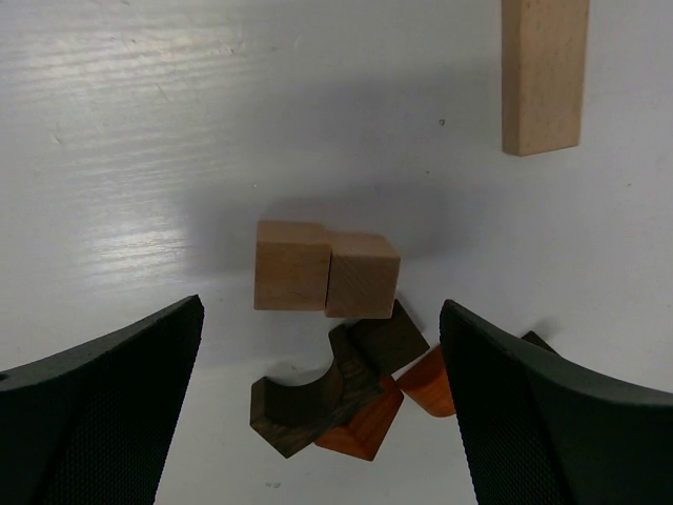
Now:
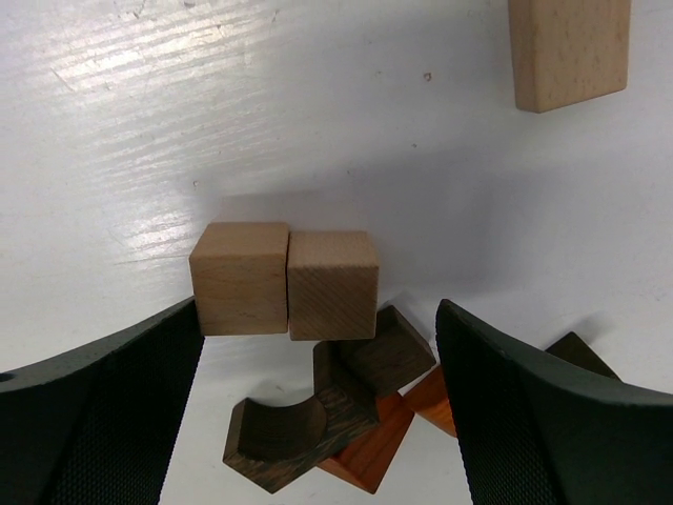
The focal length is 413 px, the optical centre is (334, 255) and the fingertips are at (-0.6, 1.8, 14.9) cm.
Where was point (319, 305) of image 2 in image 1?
[352, 288]
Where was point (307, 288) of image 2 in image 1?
[345, 273]
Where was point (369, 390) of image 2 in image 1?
[376, 368]
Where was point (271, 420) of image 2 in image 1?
[287, 395]
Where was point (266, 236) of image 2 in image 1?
[310, 231]
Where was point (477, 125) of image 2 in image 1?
[475, 161]
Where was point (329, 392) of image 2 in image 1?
[349, 364]
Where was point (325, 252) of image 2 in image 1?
[358, 246]
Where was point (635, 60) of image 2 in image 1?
[583, 127]
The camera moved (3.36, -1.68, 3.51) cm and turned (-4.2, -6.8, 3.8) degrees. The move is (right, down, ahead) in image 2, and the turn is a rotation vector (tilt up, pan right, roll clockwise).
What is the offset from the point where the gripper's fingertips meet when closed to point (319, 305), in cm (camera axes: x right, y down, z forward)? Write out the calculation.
Same point in image 1: (352, 288)
Lens distortion: small
Without the rotation = (352, 288) rotated by (4.2, 6.8, -3.8) degrees = (403, 255)
Parallax in x = 403 − 319 = 84 px
Pixels from centre = 403 − 334 = 69 px
Depth = (focal length × move right − pixels from centre × move ahead) ÷ parallax = (413 × 3.36 − 69 × 3.51) ÷ 84 = (1387.68 − 242.19) ÷ 84 = 1145.49 ÷ 84 = 13.6 cm
Right of the camera = (x − centre x) × depth ÷ focal length = (319 − 334) × 13.6 ÷ 413 = -0.5 cm
Down from the camera = (y − centre y) × depth ÷ focal length = (305 − 255) × 13.6 ÷ 413 = 1.6 cm
Offset = (right, down, depth) − fingertips = (-0.5, 1.6, 13.6) − (-0.6, 1.8, 14.9) = (0.1, -0.2, -1.3) cm
Would the fingertips close on that exact spot? maybe
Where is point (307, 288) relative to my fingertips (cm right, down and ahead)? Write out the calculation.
Same point in image 1: (345, 273)
Lens distortion: small
Without the rotation = (345, 273) rotated by (4.2, 6.8, -3.8) degrees = (395, 240)
Parallax in x = 395 − 307 = 88 px
Pixels from centre = 395 − 334 = 61 px
Depth = (focal length × move right − pixels from centre × move ahead) ÷ parallax = (413 × 3.36 − 61 × 3.51) ÷ 88 = (1387.68 − 214.11) ÷ 88 = 1173.57 ÷ 88 = 13.3 cm
Right of the camera = (x − centre x) × depth ÷ focal length = (307 − 334) × 13.3 ÷ 413 = -0.9 cm
Down from the camera = (y − centre y) × depth ÷ focal length = (288 − 255) × 13.3 ÷ 413 = 1.1 cm
Offset = (right, down, depth) − fingertips = (-0.9, 1.1, 13.3) − (-0.6, 1.8, 14.9) = (-0.3, -0.7, -1.6) cm
Would the fingertips close on that exact spot? maybe
